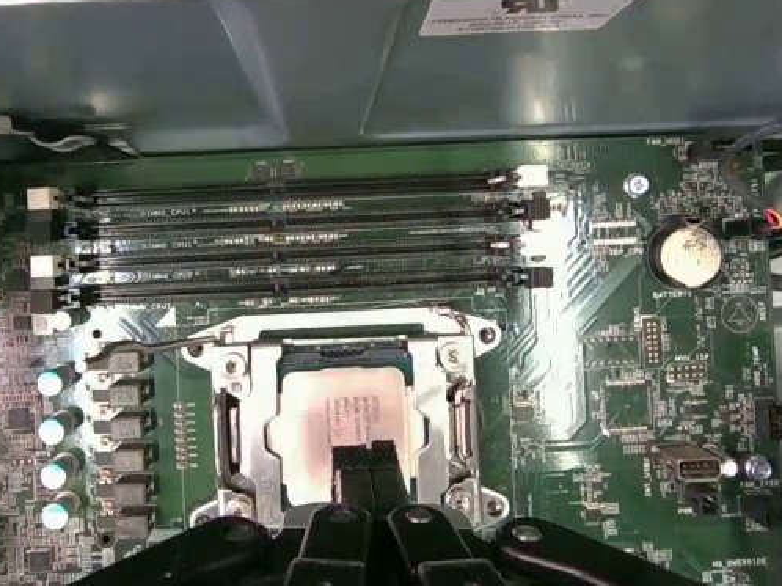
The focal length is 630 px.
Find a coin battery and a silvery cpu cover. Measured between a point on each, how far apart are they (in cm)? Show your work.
Coin battery: pixel (690, 252), depth ~ 19.8 cm
Silvery cpu cover: pixel (465, 423), depth ~ 19.5 cm
Difference across the image ~ 9.1 cm
Depth difference = 19.8 - 19.5 = 0.3 cm
Total distance = sqrt(difference across the image**2 + depth difference**2) = sqrt(9.1**2 + 0.3**2) = 9.1 cm
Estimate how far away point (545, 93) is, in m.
0.145
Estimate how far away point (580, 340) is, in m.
0.203
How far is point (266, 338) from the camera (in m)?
0.199
